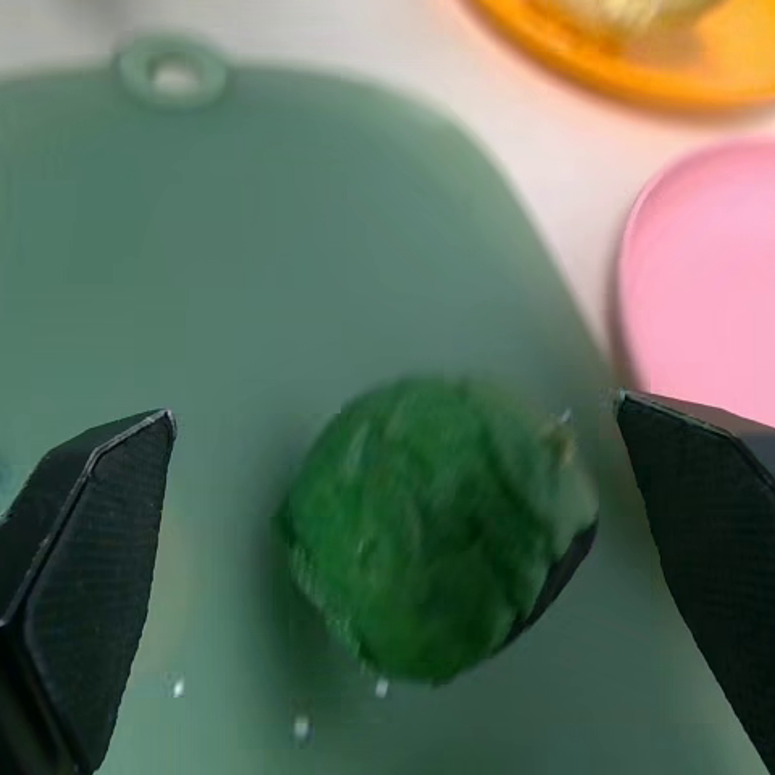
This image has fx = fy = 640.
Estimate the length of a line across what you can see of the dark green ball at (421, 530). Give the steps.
Real size: about 5.5 cm
Opposite edges: (327, 626), (538, 414)
Size in pixels = sqrt((538 - 327)^2 + (626 - 414)^2) = 299 px
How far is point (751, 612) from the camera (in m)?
0.070
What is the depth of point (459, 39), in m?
0.261
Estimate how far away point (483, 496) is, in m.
0.104
